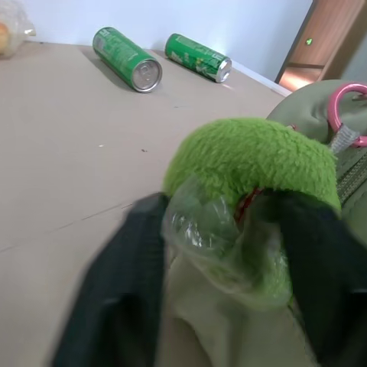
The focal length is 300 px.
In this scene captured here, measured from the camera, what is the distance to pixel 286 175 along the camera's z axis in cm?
9.2

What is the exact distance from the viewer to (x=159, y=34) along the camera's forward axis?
691 mm

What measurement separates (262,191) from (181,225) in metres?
0.03

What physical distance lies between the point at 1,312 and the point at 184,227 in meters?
0.13

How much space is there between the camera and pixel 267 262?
0.329ft

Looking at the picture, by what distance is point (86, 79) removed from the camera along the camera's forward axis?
0.45 m

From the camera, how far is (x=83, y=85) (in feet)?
1.41

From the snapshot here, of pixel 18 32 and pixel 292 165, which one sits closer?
pixel 292 165

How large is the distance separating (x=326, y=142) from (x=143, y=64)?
39.2 cm

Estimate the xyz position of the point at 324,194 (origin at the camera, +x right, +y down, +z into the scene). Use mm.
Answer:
(46, 4, 96)

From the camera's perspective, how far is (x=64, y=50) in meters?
0.53

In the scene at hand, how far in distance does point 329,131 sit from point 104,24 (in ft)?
1.94

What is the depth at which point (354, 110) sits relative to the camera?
110mm

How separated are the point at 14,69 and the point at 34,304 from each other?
0.36 meters

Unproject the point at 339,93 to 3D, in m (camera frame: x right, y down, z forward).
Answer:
(0.058, -0.033, 0.110)

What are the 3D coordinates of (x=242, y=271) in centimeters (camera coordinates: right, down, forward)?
(2.0, 3.0, 10.2)

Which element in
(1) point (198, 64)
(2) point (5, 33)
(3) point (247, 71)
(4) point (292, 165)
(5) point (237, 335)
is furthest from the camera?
(3) point (247, 71)

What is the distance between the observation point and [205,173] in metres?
0.09

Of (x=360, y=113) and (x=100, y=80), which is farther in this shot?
(x=100, y=80)

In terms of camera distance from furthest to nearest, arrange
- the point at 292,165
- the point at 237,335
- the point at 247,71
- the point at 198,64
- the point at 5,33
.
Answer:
the point at 247,71
the point at 198,64
the point at 5,33
the point at 237,335
the point at 292,165

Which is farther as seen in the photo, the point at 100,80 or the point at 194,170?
the point at 100,80

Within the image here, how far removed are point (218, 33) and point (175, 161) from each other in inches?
32.79

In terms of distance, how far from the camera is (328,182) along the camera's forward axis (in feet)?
0.32
